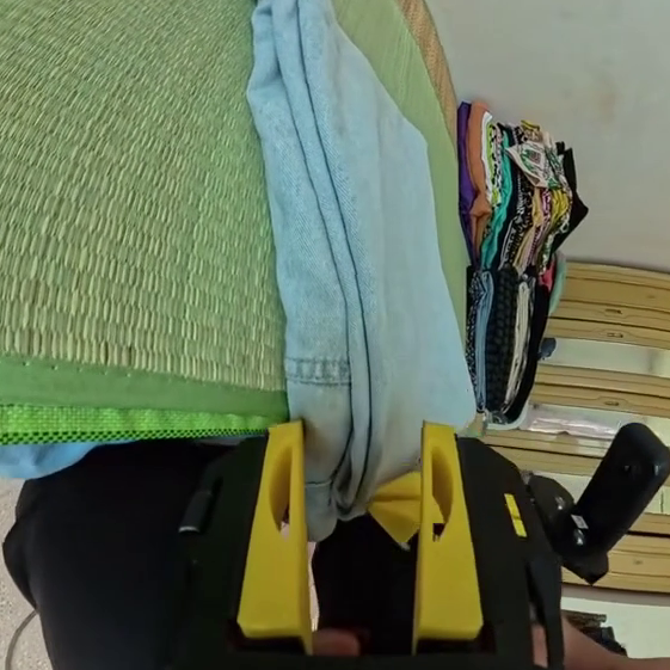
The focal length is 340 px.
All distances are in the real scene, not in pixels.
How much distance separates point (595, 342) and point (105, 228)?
245.4cm

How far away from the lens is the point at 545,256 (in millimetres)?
1134

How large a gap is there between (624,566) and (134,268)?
2665mm

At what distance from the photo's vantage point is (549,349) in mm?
1980

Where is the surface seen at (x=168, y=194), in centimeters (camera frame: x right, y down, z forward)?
(-9.1, -8.3, 17.4)

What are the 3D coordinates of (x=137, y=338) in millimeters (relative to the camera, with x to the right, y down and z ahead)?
(-94, -3, 149)

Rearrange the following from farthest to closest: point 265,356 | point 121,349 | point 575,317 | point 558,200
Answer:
point 575,317, point 558,200, point 265,356, point 121,349

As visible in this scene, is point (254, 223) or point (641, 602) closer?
point (254, 223)

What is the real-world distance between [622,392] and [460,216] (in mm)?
1656

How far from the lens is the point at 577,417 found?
5.941 ft

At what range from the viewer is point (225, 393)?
0.193 m

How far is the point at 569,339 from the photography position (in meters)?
1.909

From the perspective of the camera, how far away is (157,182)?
0.166 meters

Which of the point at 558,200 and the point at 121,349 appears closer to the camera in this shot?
the point at 121,349

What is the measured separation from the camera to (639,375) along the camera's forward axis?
1.607 metres

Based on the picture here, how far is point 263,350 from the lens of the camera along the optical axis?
0.754 feet

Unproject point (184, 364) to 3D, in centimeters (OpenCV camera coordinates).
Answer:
(-8.0, 1.2, 17.1)

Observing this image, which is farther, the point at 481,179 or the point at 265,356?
the point at 481,179

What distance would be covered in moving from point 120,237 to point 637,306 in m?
2.539

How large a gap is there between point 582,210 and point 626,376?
4.670ft

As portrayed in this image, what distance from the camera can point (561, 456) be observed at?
177.4 cm

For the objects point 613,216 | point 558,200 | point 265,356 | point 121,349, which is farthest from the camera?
point 613,216

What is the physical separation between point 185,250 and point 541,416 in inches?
92.74
